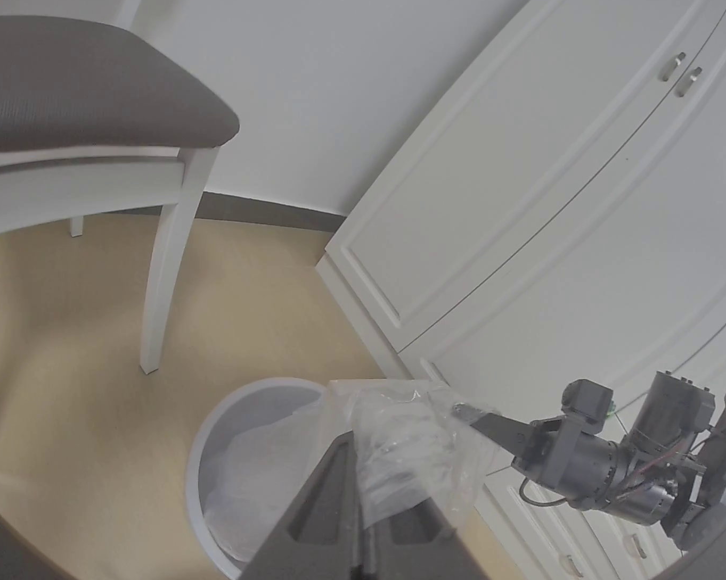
Estimate how far from the lens the spot at pixel (x=143, y=444) is.
a) 31.5 cm b) 50.4 cm

a

what depth is the spot at pixel (x=287, y=375) at
a) 58.2 cm b) 34.4 cm c) 20.3 cm

a

In terms of depth, which comes first from the camera: the spot at pixel (x=561, y=312) or the spot at pixel (x=168, y=250)?
a) the spot at pixel (x=168, y=250) b) the spot at pixel (x=561, y=312)

a

How far is the spot at pixel (x=143, y=444) away from the spot at pixel (x=168, y=250)?
a) 15.9 cm b) 43.9 cm c) 31.3 cm d) 22.3 cm

c

Give an estimate of the distance between the spot at pixel (x=561, y=312) and the spot at pixel (x=243, y=93).
a) 84.5 cm b) 123.4 cm

a

Quick sanity check: the spot at pixel (x=243, y=93) more than 40 cm out from the camera?
a) Yes b) No

a

How far from the spot at pixel (x=312, y=229) is the spot at pixel (x=250, y=109)?
a) 54.7 cm b) 28.6 cm

a

